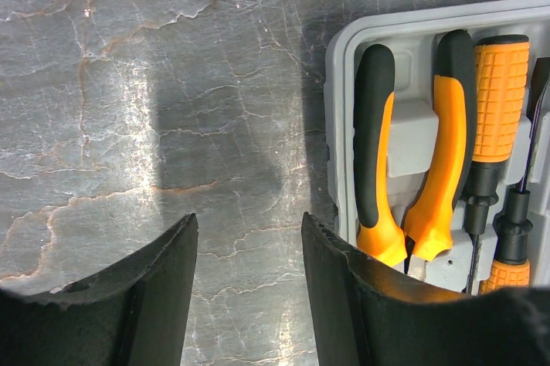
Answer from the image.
If a text caption were centered exactly between the pliers at <373, 149> and the screwdriver at <500, 88>, on which side of the caption would the screwdriver at <500, 88> be: right or left?
right

To shift a zoomed-in viewing window from the pliers at <373, 149> over to the screwdriver at <500, 88>, would the window move left or right?
right

